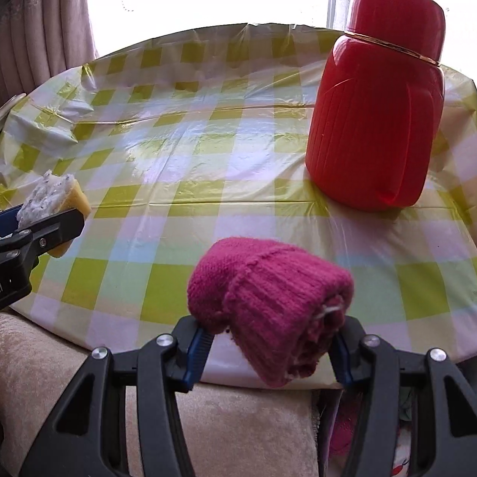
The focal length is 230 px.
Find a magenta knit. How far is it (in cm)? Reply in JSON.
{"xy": [269, 290], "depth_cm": 7.7}
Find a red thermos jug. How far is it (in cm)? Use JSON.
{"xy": [376, 115], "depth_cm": 15.3}
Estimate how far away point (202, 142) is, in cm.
31.4
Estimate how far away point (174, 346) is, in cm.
7.5
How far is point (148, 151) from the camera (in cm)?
30.7
